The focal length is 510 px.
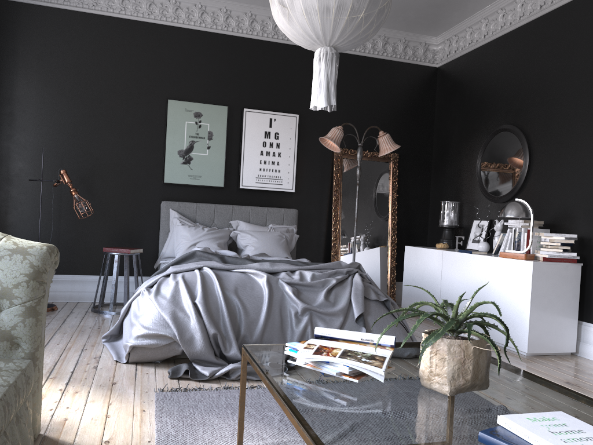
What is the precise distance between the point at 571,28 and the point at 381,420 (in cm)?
521

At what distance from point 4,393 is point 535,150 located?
214 inches

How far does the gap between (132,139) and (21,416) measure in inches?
187

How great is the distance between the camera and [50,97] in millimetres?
6148

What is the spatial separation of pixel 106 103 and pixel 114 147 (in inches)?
21.4

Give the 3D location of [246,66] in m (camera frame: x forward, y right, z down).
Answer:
(6.80, -0.66, -2.20)

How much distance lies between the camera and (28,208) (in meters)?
6.12

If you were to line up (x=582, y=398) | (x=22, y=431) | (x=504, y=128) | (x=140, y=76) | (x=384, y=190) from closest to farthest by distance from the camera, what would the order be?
(x=582, y=398)
(x=22, y=431)
(x=504, y=128)
(x=140, y=76)
(x=384, y=190)

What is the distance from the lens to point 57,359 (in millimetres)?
3846

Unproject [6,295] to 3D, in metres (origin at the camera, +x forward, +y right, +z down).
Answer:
(2.40, -1.36, 0.29)

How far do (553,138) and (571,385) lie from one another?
2660mm

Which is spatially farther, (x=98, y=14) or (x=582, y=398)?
(x=98, y=14)

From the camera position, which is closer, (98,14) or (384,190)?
(98,14)

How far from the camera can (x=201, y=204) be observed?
21.5 ft

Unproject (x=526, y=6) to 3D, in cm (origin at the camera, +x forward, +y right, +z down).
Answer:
(576, 258, -254)

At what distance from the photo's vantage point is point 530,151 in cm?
567

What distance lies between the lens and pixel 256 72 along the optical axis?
22.5 feet

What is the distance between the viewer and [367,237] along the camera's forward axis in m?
7.24

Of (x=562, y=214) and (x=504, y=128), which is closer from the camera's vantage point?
(x=562, y=214)

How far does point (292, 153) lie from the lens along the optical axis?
697cm

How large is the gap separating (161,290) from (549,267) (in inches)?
136

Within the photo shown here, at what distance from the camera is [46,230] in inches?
244

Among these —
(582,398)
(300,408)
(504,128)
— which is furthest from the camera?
(504,128)
